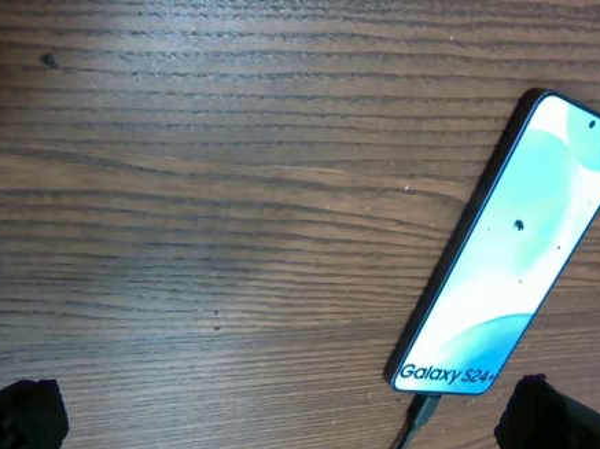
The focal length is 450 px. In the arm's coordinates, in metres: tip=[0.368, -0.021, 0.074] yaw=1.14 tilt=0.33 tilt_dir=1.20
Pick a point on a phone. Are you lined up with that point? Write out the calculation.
Phone: pixel (563, 150)
Spot straight below the gripper: (189, 248)
Gap right in the picture ≈ 0.167 m
Gap up in the picture ≈ 0.029 m
Picture right, in the arm's axes = (cos(yaw), sin(yaw)) = (cos(1.14), sin(1.14)) = (0.418, 0.909)
Picture up, in the arm's axes = (-sin(yaw), cos(yaw)) = (-0.909, 0.418)
Move = gap right × picture right + gap up × picture up = 0.167 × (0.418, 0.909) + 0.029 × (-0.909, 0.418) = (0.043, 0.164) m
Target = tip + move = (0.368, -0.021) + (0.043, 0.164) = (0.411, 0.143) m
Distance to move = √(0.043² + 0.164²) = 0.170 m
Lined up (within 0.02 m)? 0.170 ≥ 0.02, so no
